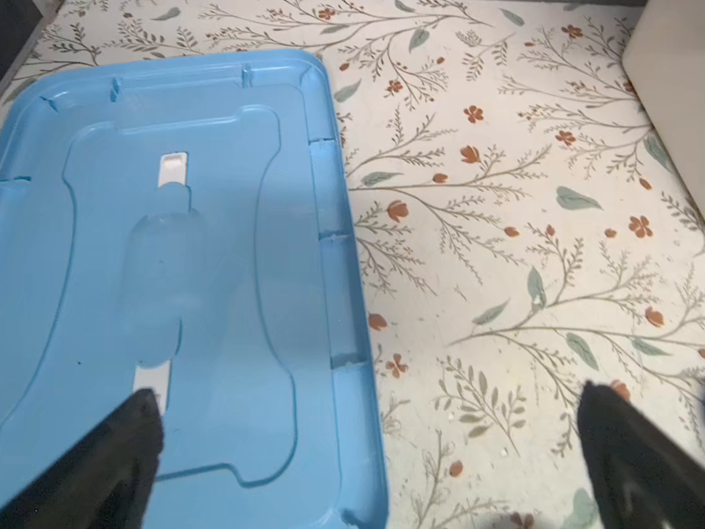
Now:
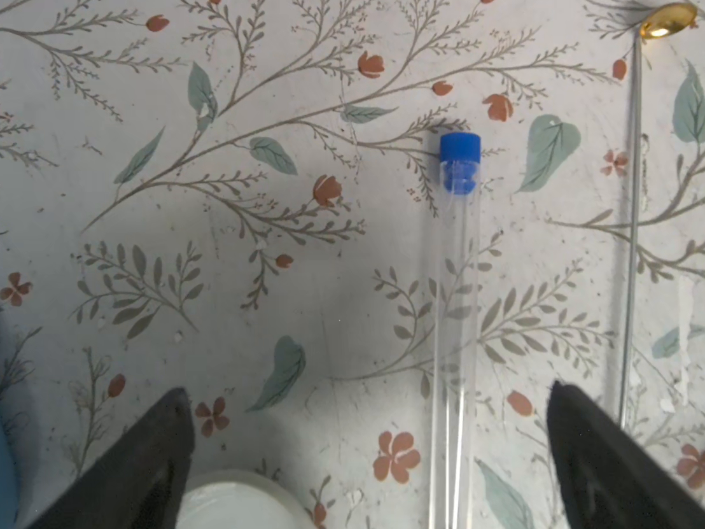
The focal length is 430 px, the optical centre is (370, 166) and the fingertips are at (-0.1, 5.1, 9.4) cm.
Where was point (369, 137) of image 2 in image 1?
[652, 367]
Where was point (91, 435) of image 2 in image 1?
[433, 498]
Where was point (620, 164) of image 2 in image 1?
out of view
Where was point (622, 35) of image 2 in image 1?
out of view
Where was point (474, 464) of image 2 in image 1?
out of view
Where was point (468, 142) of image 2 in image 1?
out of view
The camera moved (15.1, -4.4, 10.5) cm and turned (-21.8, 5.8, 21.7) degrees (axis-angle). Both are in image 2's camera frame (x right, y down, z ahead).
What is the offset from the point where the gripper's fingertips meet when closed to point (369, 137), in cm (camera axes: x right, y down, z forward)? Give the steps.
Same point in image 1: (652, 367)
Lens distortion: small
With the camera's turn undone = (652, 367) rotated by (21.8, -5.8, -21.7) degrees = (600, 93)
Shift in x = 600 − 369 = 231 px
Pixels from centre = 600 − 370 = 230 px
Depth = (focal length × move right − pixels from centre × move ahead) / shift = (430 × 15.1 − 230 × 10.5) / 231 = (6493 − 2415) / 231 = 4078 / 231 = 17.7 cm
Right of the camera = (x − centre x) × depth / focal length = (369 − 370) × 17.7 / 430 = 0.0 cm
Down from the camera = (y − centre y) × depth / focal length = (137 − 166) × 17.7 / 430 = -1.2 cm
Offset = (right, down, depth) − fingertips = (0.0, -1.2, 17.7) − (-0.1, 5.1, 9.4) = (0.1, -6.3, 8.3) cm
Between the fingers? no
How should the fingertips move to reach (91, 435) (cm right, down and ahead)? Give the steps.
Same point in image 1: (433, 498)
Lens distortion: small
With the camera's turn undone = (433, 498) rotated by (21.8, -5.8, -21.7) degrees = (452, 259)
Shift in x = 452 − 91 = 361 px
Pixels from centre = 452 − 370 = 82 px
Depth = (focal length × move right − pixels from centre × move ahead) / shift = (430 × 15.1 − 82 × 10.5) / 361 = (6493 − 861) / 361 = 5632 / 361 = 15.6 cm
Right of the camera ≈ -10.2 cm
Down from the camera ≈ 9.2 cm
Offset = (right, down, depth) − fingertips = (-10.2, 9.2, 15.6) − (-0.1, 5.1, 9.4) = (-10.1, 4.1, 6.2) cm
Between the fingers? no
